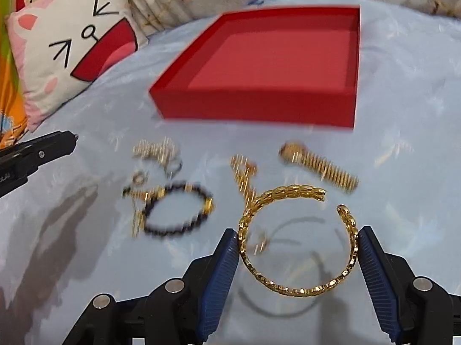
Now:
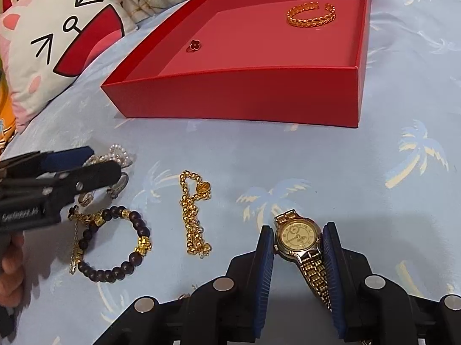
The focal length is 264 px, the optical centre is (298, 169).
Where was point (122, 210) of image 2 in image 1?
[185, 184]
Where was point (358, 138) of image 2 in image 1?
[354, 136]
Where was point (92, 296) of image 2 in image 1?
[158, 251]
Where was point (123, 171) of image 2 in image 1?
[176, 158]
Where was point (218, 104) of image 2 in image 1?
[256, 111]
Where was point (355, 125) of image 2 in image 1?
[352, 128]
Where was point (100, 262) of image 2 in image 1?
[165, 224]
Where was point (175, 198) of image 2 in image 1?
[229, 175]
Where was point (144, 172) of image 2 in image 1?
[197, 158]
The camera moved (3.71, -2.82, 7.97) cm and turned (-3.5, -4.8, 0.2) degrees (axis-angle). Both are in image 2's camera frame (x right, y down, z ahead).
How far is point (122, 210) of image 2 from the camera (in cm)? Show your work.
Same point in image 1: (185, 184)
Lens distortion: too large to triangulate
Depth: about 15.1 cm
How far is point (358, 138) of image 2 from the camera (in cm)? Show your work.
Same point in image 1: (354, 136)
Lens distortion: small
Corrected for the turn = (354, 136) rotated by (3.5, 4.8, -0.2) degrees = (378, 118)
Parallax in x = 378 - 358 = 20 px
Pixels from centre = 378 - 298 = 80 px
Depth = (focal length * move right - pixels from centre * move ahead) / parallax = (264 * 3.71 - 80 * 7.97) / 20 = (979.44 - 637.6) / 20 = 341.84 / 20 = 17.1 cm
